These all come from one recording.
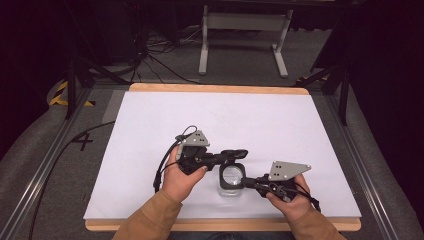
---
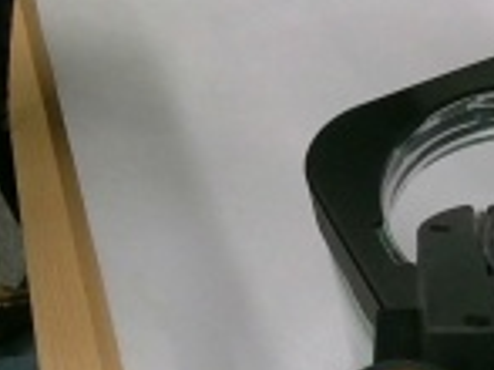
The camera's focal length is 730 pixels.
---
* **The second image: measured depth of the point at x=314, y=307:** 22 cm
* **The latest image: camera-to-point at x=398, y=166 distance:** 14 cm
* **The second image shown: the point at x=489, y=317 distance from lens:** 8 cm
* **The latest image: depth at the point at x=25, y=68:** 34 cm
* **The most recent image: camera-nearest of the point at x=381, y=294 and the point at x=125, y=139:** the point at x=381, y=294
